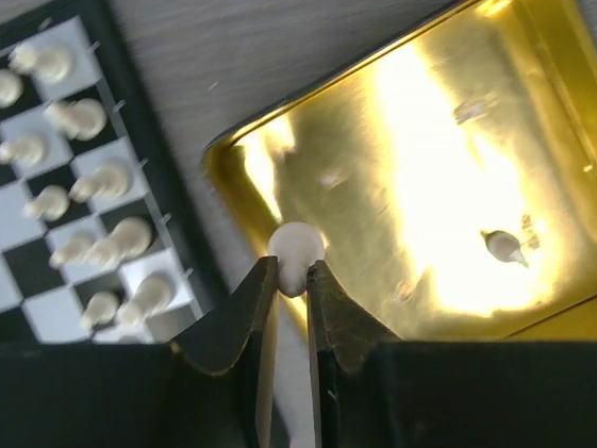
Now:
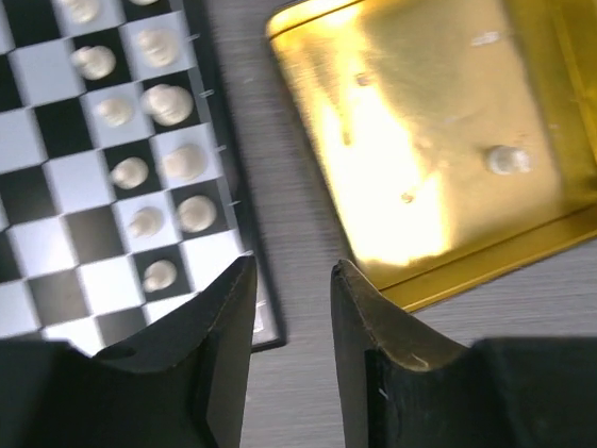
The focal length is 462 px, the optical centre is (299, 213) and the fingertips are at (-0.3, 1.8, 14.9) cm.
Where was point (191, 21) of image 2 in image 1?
[137, 147]
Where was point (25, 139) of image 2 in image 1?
out of view
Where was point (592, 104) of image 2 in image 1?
out of view
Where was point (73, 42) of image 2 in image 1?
[28, 184]
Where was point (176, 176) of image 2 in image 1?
[147, 304]
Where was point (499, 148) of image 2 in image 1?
[498, 234]
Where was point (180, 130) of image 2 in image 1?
[145, 258]
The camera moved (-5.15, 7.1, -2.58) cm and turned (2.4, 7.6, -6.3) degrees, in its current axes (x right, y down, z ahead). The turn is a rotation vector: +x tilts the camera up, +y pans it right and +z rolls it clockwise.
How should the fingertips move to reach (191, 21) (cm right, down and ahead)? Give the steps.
Match in image 1: (137, 147)
Lens distortion: small
Without the rotation = (137, 147) rotated by (-2.4, -7.6, 6.3) degrees = (74, 142)
Disparity in y = 142 - 21 = 121 px
Pixels from centre = 142 - 213 = -71 px
Depth = (focal length × move down - pixels from centre × move ahead) / disparity = (462 × 7.1 - (-71) × (-2.58)) / 121 = (3280.2 - 183.18) / 121 = 3097.02 / 121 = 25.6 cm
Right of the camera = (x - centre x) × depth / focal length = (191 - 299) × 25.6 / 462 = -6.0 cm
Down from the camera = (y - centre y) × depth / focal length = (21 - 213) × 25.6 / 462 = -10.6 cm
Offset = (right, down, depth) - fingertips = (-6.0, -10.6, 25.6) - (-0.3, 1.8, 14.9) = (-5.7, -12.4, 10.7) cm
Between the fingers? no
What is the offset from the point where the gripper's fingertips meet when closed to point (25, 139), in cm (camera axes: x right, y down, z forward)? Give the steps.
Match in image 1: out of view, so can't triangulate
Depth ≈ 25.9 cm
Right of the camera ≈ -15.6 cm
Down from the camera ≈ -4.2 cm
Offset = (right, down, depth) - fingertips = (-15.6, -4.2, 25.9) - (-0.3, 1.8, 14.9) = (-15.3, -6.0, 11.0) cm
Between the fingers? no
